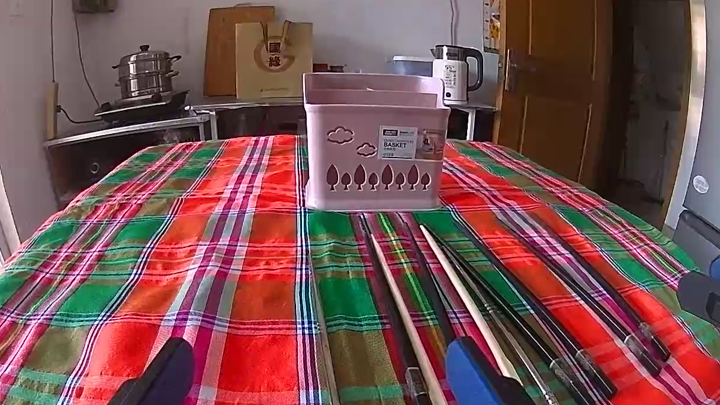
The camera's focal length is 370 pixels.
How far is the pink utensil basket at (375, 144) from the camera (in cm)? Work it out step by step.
Actual span: about 13.9 cm
Opposite edges: (307, 141), (445, 144)
Span in pixels = sqrt((445 - 307)^2 + (144 - 141)^2) = 138 px
Depth = focal length * actual span / span in pixels = 370 * 13.9 / 138 = 37.3 cm
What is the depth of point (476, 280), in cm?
25.6
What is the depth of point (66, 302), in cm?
22.3
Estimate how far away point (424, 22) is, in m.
1.515
